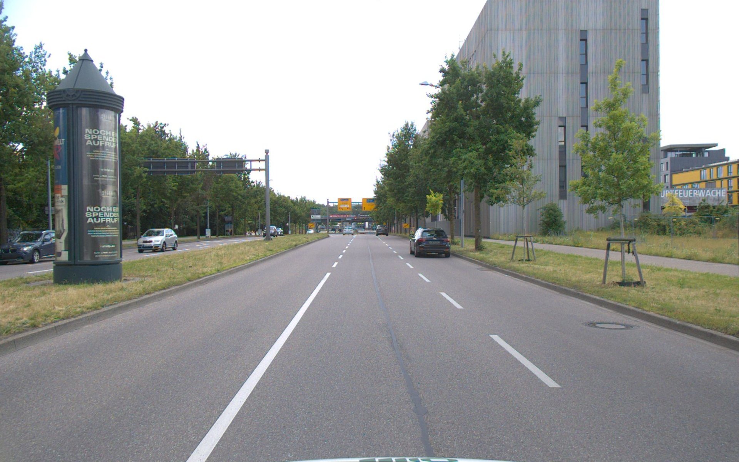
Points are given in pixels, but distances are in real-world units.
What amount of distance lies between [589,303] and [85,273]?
1128cm

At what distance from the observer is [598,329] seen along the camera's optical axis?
944 centimetres

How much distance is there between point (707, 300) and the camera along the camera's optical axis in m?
12.2

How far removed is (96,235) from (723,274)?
52.8 ft

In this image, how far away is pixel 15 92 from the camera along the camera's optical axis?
27161 millimetres

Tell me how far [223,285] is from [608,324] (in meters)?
9.53

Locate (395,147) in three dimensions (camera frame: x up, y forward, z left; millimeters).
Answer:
(8869, 72252, -2343)

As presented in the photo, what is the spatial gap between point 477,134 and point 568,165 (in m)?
34.2

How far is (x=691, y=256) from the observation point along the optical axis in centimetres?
2455

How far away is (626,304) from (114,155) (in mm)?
11931

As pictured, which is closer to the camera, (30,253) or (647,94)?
(30,253)

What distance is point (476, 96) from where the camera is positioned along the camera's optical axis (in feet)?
114

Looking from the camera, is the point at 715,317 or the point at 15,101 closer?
the point at 715,317

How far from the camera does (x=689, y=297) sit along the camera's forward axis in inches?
496

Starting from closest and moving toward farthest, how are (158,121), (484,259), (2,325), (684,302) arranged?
(2,325) → (684,302) → (484,259) → (158,121)

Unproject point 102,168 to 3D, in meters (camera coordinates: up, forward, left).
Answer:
(1.33, 14.76, 6.49)

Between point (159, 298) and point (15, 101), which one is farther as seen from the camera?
point (15, 101)

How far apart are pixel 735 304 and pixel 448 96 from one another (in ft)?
75.6

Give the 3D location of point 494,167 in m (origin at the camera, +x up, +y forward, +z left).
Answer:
(3.00, 32.50, -6.20)

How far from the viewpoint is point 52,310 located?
941 centimetres

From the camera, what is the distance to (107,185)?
14886mm

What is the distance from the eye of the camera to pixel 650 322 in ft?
33.6

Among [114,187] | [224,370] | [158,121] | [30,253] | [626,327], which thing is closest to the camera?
[224,370]
